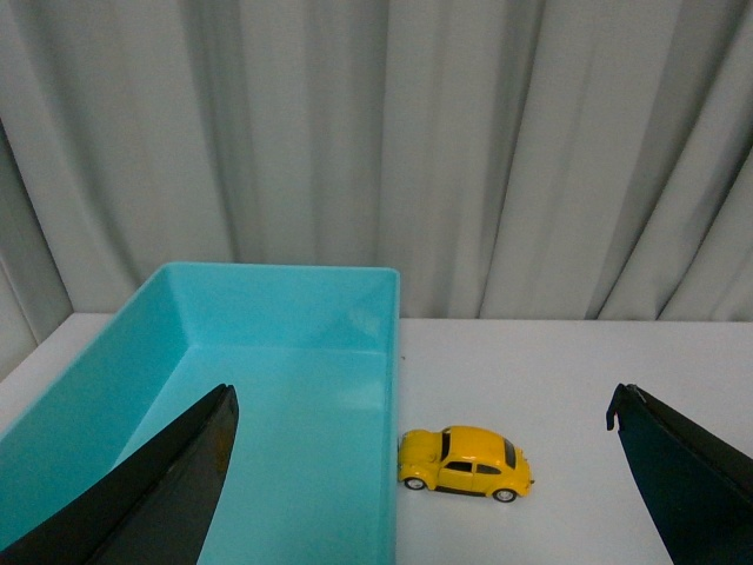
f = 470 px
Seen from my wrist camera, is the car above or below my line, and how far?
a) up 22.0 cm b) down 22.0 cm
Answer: b)
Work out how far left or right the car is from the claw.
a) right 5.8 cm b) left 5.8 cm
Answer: a)
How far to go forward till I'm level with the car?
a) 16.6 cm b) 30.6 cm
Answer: a)
